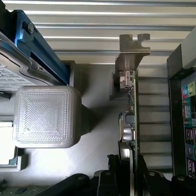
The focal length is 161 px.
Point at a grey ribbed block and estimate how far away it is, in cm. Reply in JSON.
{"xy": [44, 116], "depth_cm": 7.1}
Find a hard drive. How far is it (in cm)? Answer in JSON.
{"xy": [3, 69], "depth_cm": 11.8}
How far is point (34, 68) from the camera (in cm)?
12.2
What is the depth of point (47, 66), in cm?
13.1
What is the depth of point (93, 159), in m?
0.20
